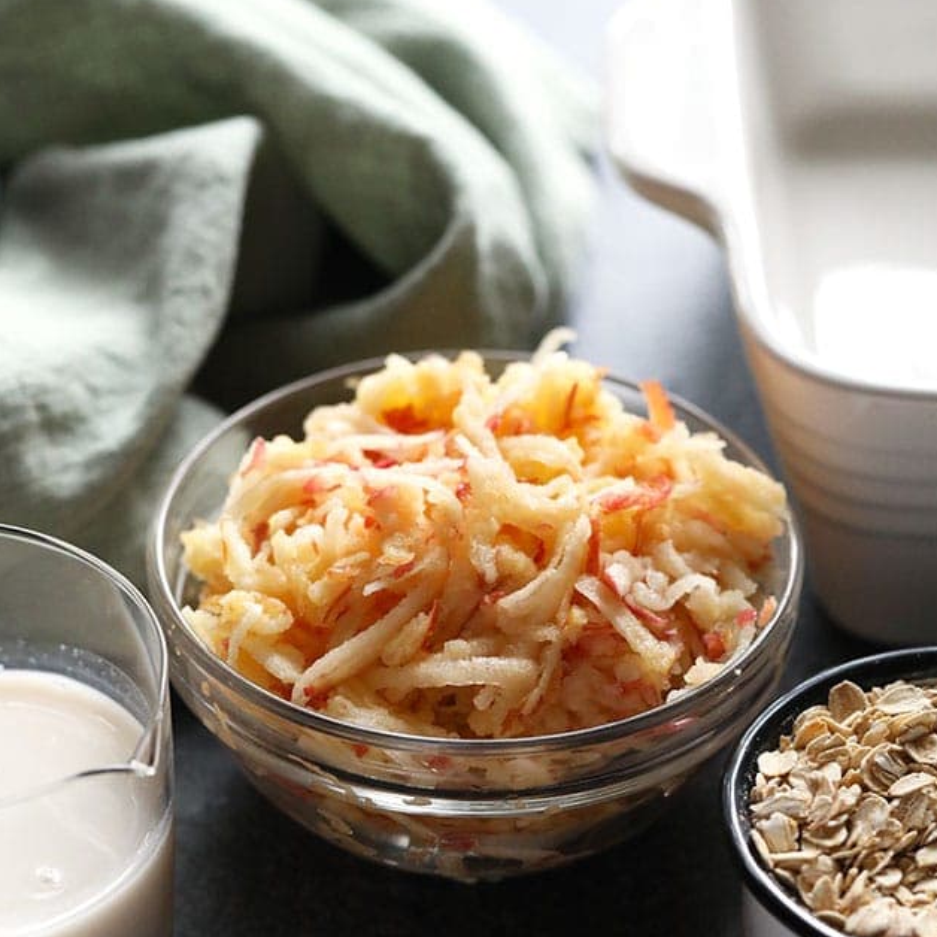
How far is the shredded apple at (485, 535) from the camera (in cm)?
75.5
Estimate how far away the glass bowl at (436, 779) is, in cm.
74.6
